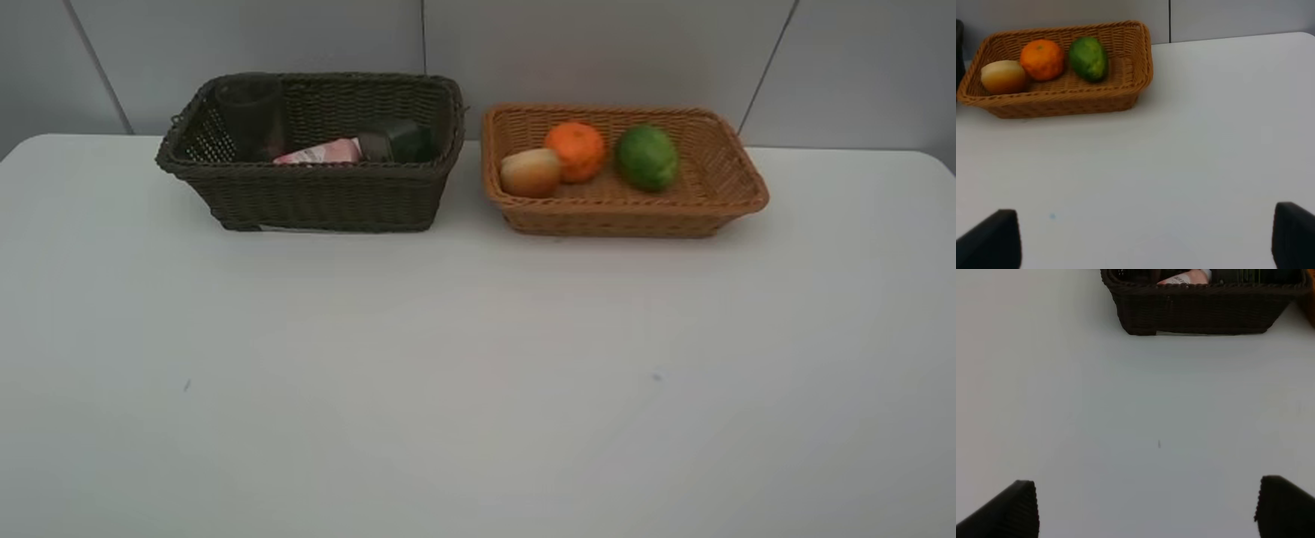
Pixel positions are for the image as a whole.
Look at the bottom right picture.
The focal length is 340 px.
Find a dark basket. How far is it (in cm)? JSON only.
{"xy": [1203, 310], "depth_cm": 48.5}
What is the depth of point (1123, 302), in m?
0.468
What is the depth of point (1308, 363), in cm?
51.6
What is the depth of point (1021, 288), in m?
0.578
